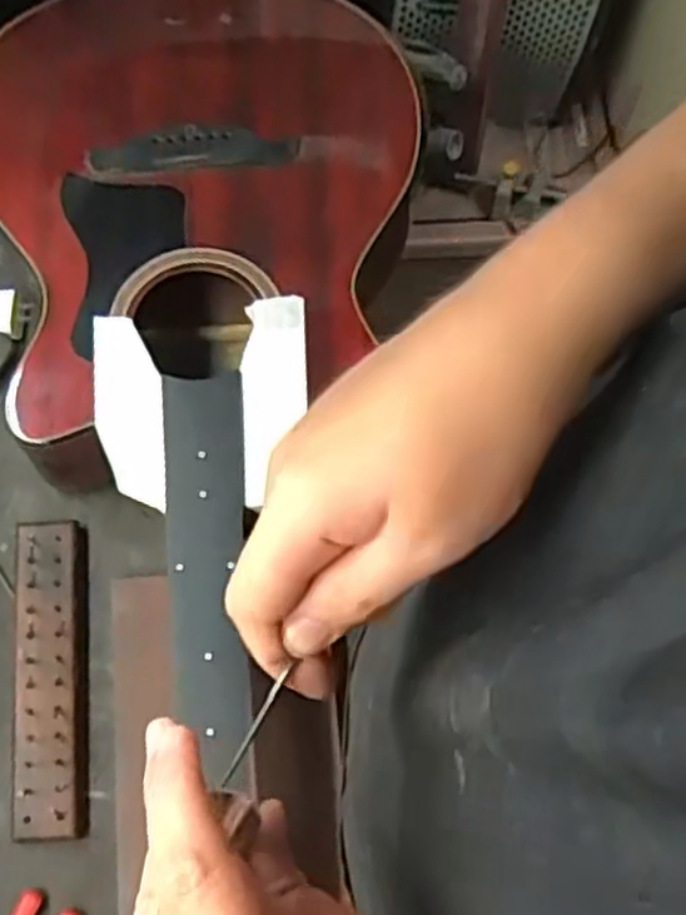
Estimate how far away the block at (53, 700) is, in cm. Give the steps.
Opposite edges: (49, 522), (49, 840)
Real size ≈ 25.3 cm
Size in pixels = 840 − 522 = 318 px
Focal length ≈ 870 px
Depth = focal length × real size ÷ size in pixels = 870 × 25.3 ÷ 318 = 69.2 cm
